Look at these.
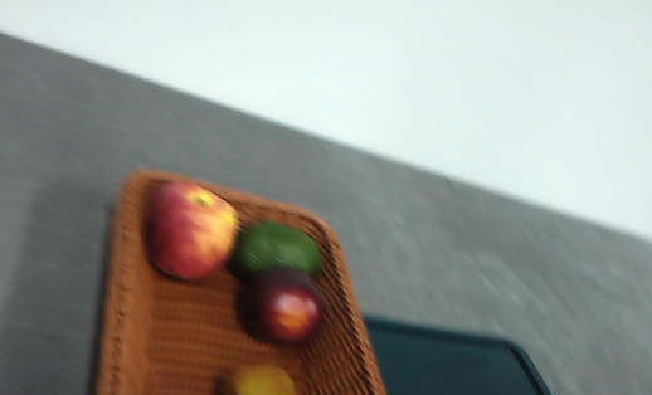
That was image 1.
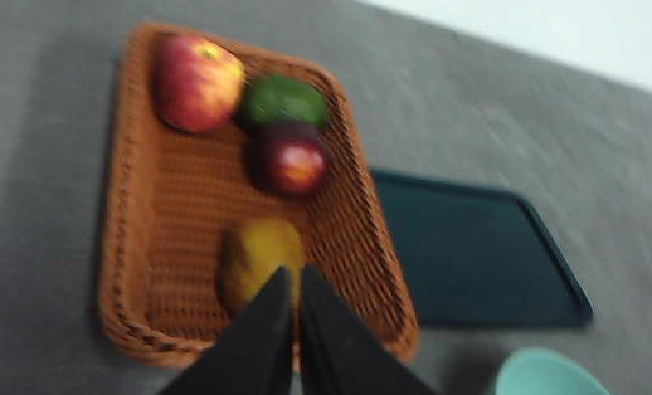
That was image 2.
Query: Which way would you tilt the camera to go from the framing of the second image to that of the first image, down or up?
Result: Up
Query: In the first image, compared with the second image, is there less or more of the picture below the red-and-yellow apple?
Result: Less
